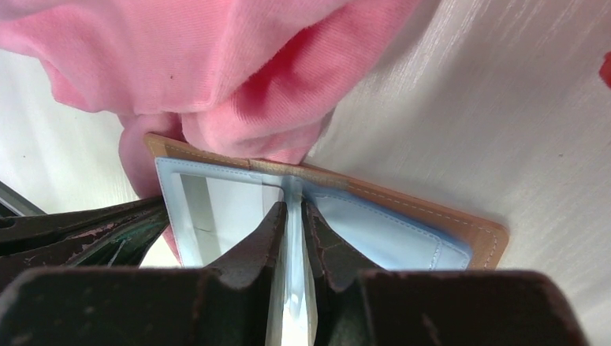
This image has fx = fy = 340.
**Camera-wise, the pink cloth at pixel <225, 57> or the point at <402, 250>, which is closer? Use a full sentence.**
The pink cloth at pixel <225, 57> and the point at <402, 250> differ in depth, and the closer of them is the pink cloth at pixel <225, 57>.

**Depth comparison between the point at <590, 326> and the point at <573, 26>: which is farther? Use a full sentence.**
Of the point at <590, 326> and the point at <573, 26>, the one sitting further away is the point at <590, 326>.

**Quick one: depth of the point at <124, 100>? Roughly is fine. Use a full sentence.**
The estimated depth of the point at <124, 100> from the camera is 15 cm.

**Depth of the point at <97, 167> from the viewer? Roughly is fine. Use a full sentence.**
The distance from the camera to the point at <97, 167> is 23 cm.

